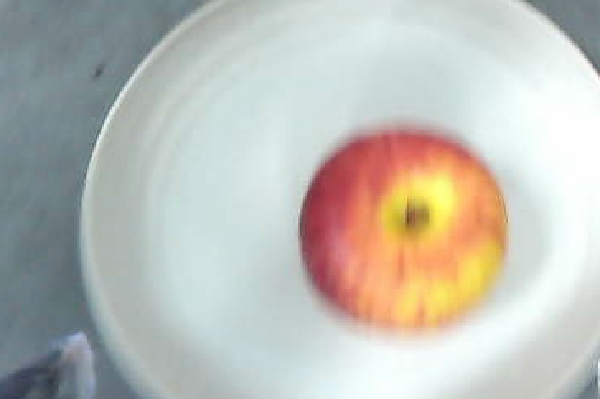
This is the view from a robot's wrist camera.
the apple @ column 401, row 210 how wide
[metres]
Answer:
roughly 0.063 m
